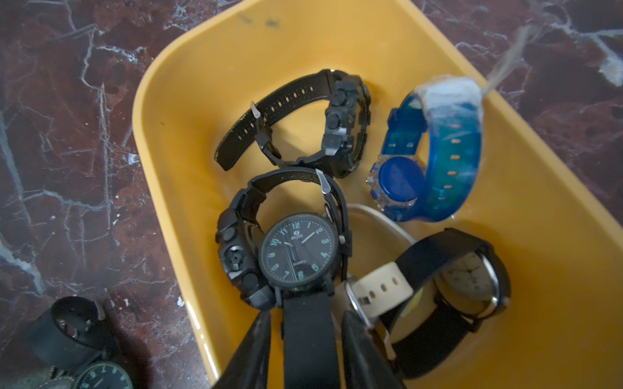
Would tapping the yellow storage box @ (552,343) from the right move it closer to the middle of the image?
Yes

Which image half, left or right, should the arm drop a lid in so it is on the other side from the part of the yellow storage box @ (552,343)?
Left

